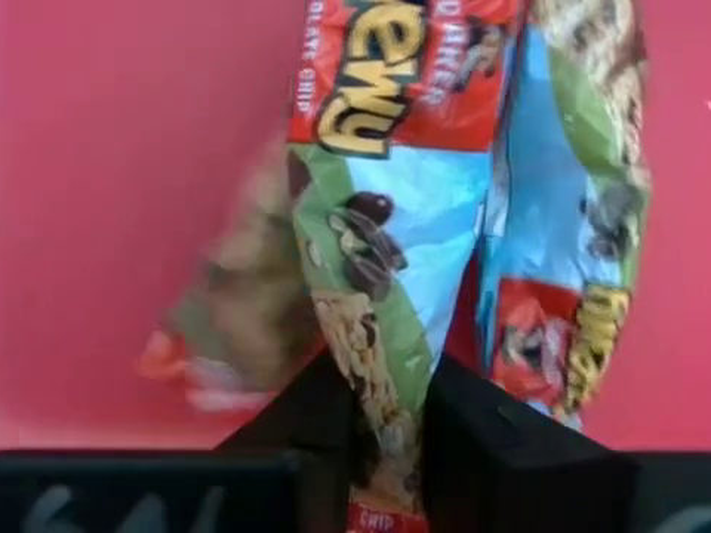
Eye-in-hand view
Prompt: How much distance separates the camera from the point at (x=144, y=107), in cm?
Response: About 11.0 centimetres

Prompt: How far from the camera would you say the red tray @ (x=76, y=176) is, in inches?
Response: About 4.3 inches

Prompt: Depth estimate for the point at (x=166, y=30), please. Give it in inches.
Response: About 4.3 inches

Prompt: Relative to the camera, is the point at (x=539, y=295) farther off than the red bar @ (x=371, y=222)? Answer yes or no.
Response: Yes

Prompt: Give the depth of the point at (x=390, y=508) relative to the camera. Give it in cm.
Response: About 8.5 centimetres

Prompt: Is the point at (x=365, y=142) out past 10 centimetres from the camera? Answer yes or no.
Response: No

